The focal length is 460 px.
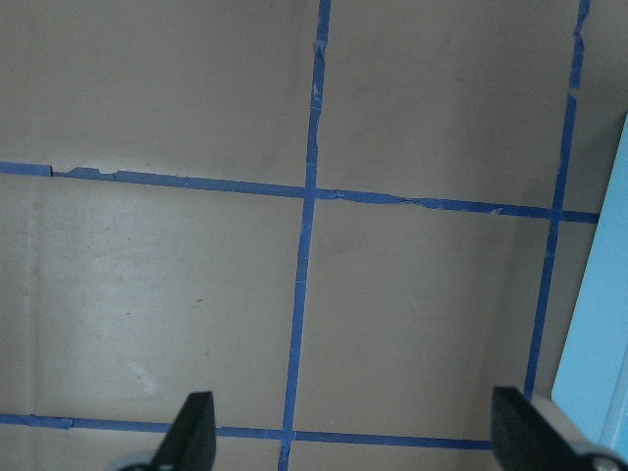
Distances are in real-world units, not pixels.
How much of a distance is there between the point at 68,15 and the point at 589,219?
0.511 m

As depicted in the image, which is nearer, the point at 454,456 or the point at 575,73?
the point at 575,73

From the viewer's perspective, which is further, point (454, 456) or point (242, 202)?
point (454, 456)

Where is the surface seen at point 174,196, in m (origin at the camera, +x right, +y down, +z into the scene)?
(-0.130, -0.035, 0.417)

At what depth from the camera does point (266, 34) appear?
402 millimetres

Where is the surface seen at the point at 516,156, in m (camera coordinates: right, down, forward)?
(0.188, -0.074, 0.428)

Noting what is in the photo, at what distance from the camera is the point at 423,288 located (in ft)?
1.443

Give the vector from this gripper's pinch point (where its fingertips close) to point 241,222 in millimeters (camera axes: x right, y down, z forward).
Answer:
(-80, -70, 263)

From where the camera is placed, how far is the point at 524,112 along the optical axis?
42.3 centimetres

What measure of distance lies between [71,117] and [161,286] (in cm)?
17.0

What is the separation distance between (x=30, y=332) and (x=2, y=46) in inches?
10.13

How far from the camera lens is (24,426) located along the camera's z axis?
1.438ft

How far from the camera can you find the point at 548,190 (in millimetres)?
433

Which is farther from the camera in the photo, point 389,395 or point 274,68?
point 389,395

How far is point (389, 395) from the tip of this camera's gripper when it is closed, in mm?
315

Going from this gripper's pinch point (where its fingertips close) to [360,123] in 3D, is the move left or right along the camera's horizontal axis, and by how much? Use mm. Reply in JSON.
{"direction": "right", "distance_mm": 29}

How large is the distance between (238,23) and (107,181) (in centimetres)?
18.3

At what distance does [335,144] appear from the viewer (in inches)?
16.45

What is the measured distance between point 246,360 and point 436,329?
18.6 centimetres

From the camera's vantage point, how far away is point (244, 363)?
0.441m

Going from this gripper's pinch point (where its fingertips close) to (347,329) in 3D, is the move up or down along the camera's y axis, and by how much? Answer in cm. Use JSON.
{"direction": "down", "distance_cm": 3.3}

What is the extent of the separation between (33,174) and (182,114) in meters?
0.144

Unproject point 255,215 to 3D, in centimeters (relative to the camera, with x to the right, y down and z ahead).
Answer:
(-5.6, -1.9, 42.3)

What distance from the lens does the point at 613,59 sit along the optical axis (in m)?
0.420

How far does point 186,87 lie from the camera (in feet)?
1.329
